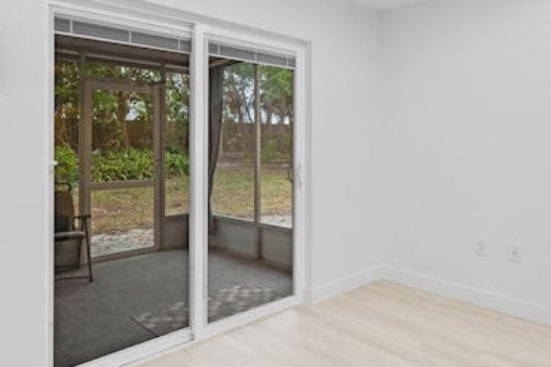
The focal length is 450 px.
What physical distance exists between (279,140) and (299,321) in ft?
4.36

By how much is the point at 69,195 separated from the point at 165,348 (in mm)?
1112

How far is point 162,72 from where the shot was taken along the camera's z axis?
273 cm

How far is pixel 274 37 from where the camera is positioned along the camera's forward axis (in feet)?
10.8

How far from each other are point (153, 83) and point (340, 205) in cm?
189

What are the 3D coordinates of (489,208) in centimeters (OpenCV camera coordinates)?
(167, 19, 355)

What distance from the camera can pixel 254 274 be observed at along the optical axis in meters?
3.41

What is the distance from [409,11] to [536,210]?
197 cm

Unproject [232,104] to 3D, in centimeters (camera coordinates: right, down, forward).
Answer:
(-30, -56, 314)

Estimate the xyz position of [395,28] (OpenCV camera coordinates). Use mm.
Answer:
(1101, -1419, 4028)

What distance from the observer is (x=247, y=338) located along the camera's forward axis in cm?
307

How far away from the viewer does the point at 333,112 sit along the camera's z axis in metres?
3.71

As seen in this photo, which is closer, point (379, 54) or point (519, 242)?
point (519, 242)

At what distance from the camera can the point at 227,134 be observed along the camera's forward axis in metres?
3.12

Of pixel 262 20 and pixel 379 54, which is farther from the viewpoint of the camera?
pixel 379 54

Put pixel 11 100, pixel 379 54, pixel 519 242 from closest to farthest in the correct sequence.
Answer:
pixel 11 100
pixel 519 242
pixel 379 54

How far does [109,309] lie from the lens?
2639 mm

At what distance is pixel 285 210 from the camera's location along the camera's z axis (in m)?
3.59

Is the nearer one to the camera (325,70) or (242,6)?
(242,6)

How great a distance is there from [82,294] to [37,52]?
4.25 feet

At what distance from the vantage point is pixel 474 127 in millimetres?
3582

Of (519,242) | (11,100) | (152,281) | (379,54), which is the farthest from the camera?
(379,54)

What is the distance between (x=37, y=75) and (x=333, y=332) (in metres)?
2.38
